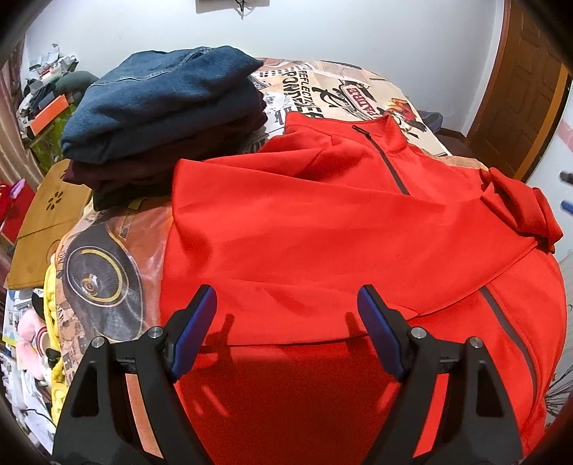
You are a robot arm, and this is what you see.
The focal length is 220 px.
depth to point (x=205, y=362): 0.127 m
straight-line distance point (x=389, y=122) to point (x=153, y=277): 0.424 m
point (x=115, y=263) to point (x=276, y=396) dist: 0.216 m
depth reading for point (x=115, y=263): 0.193 m
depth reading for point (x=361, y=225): 0.212 m
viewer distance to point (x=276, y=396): 0.113 m
